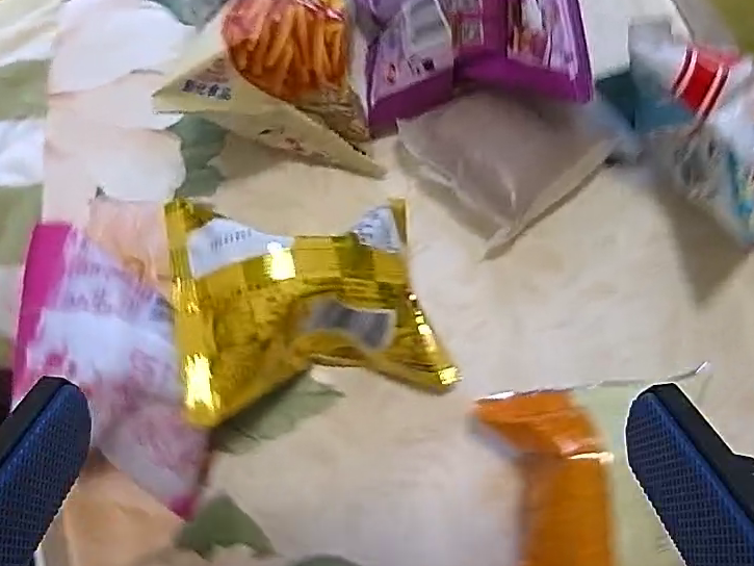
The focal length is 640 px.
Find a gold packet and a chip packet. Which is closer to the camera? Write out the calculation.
Gold packet: pixel (266, 307), depth ~ 22.4 cm
Chip packet: pixel (601, 561), depth ~ 19.9 cm
Depths: 19.9 < 22.4
Answer: chip packet
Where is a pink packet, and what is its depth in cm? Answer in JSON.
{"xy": [474, 2], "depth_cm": 28.3}
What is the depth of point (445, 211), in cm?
31.5
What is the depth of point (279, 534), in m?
0.241
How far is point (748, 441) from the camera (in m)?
0.268
